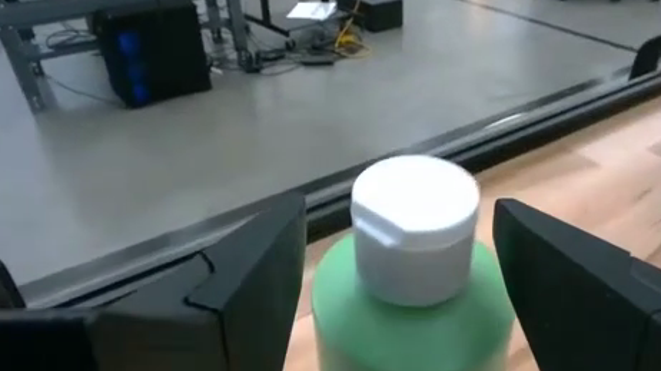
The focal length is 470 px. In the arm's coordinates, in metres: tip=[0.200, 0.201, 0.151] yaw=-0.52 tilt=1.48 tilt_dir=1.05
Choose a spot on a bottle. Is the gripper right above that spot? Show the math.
Bottle: at (414, 317)
Where the gripper would land: (401, 215)
Offset right in the image ~ 0.002 m
Offset up in the image ~ -0.017 m
Image right, in the arm's axes = (cos(yaw), sin(yaw)) = (cos(-0.52), sin(-0.52)) = (0.868, -0.497)
Image up, in the arm's axes = (-sin(yaw), cos(yaw)) = (0.497, 0.868)
Move = offset right * image right + offset up * image up = 0.002 * (0.868, -0.497) + (-0.017) * (0.497, 0.868) = (-0.007, -0.016) m
Goal = tip + move = (0.200, 0.201) + (-0.007, -0.016) = (0.193, 0.185) m
Distance to move = sqrt((-0.007)**2 + (-0.016)**2) = 0.017 m
Lined up (within 0.02 m)? 0.017 < 0.02, so yes
